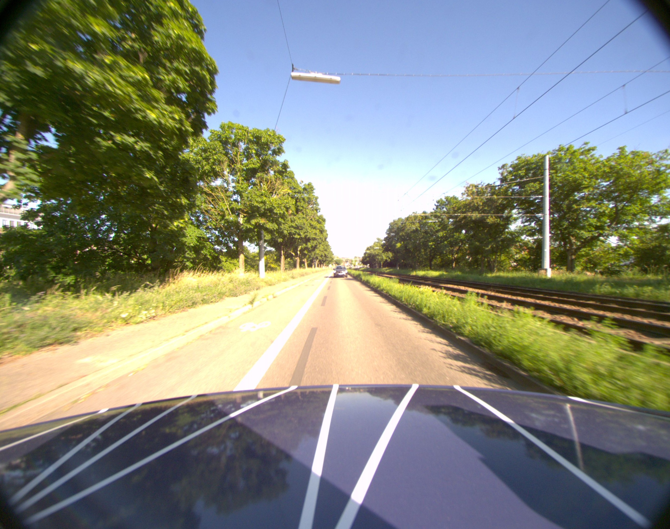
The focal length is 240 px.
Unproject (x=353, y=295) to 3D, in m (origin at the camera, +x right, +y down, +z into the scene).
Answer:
(0.94, 1.53, 12.78)

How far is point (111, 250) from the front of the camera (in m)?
19.1

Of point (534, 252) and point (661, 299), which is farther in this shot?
point (534, 252)

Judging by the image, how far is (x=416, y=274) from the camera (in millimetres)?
30265

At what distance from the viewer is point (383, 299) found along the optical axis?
11010 mm

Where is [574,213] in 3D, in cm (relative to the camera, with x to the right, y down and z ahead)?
(2151, -486, 2123)

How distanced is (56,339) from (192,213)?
17.6ft

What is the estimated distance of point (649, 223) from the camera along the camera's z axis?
21.4 m

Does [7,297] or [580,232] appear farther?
[580,232]

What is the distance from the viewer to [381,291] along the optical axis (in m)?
12.4

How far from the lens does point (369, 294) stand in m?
12.7

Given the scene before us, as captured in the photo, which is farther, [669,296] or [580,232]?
[580,232]

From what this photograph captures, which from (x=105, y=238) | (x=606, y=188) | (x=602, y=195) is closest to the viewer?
(x=105, y=238)

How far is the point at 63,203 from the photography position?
6203 millimetres

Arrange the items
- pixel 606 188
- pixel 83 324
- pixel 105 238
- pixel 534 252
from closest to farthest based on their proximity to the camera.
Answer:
pixel 83 324
pixel 105 238
pixel 606 188
pixel 534 252

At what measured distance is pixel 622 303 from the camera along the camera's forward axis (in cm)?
810

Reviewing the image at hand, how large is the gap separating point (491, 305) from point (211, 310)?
33.8ft

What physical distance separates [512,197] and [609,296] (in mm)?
20096

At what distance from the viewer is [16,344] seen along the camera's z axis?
4.14 meters

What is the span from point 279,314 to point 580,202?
28.0m

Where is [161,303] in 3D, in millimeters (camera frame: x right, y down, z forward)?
(-5614, 1167, 7563)

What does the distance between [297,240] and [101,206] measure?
21163 millimetres

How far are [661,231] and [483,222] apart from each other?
12786 millimetres
